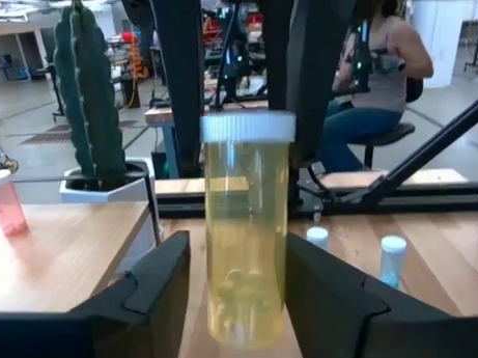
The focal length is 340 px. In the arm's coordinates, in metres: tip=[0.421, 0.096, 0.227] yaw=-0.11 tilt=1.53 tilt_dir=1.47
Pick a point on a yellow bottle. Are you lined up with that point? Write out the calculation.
Yellow bottle: at (246, 208)
Spot straight below the gripper: (240, 248)
Offset right in the image ≈ 0.002 m
Offset up in the image ≈ -0.011 m, after correcting for the viewing angle (in raw pixels, the point is above the landing spot)
Image right, in the arm's axes = (cos(yaw), sin(yaw)) = (cos(-0.11), sin(-0.11)) = (0.994, -0.110)
Image up, in the arm's axes = (-sin(yaw), cos(yaw)) = (0.110, 0.994)
Move = offset right × image right + offset up × image up = 0.002 × (0.994, -0.110) + (-0.011) × (0.110, 0.994) = (0.001, -0.011) m
Target = tip + move = (0.421, 0.096) + (0.001, -0.011) = (0.422, 0.085) m
Distance to move = √(0.001² + (-0.011)²) = 0.011 m
Lined up (within 0.02 m)? 0.011 < 0.02, so yes
